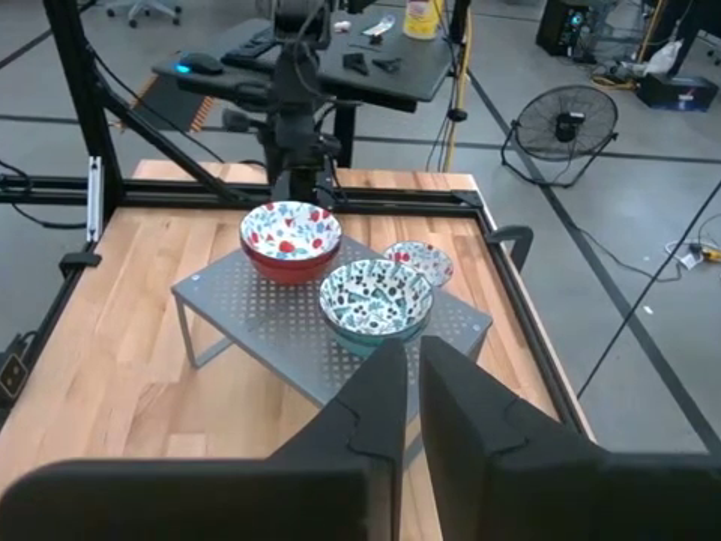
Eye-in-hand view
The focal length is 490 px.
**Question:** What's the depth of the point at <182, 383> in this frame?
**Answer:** I'd say 65.1 centimetres.

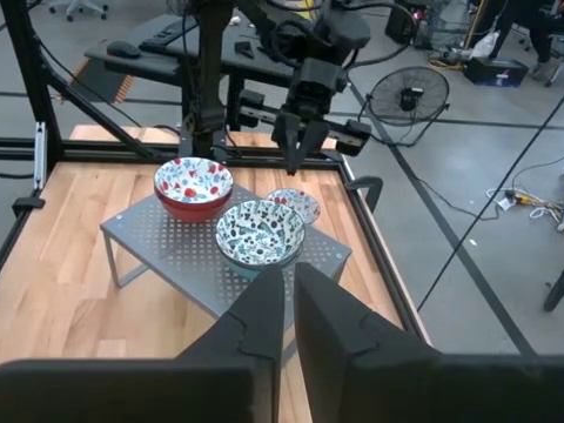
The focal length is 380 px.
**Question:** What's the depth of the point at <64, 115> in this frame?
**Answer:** I'd say 104.3 centimetres.

